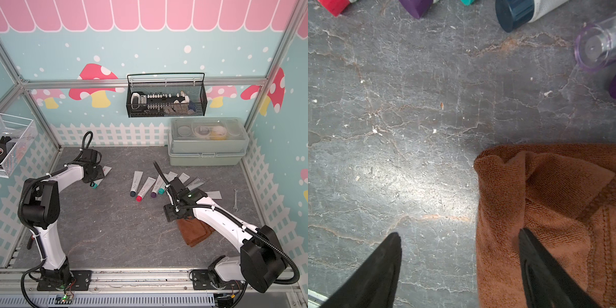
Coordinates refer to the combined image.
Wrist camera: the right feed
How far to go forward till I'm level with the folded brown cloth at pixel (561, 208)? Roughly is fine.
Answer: Approximately 4 cm
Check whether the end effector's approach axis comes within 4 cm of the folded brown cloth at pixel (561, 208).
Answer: No
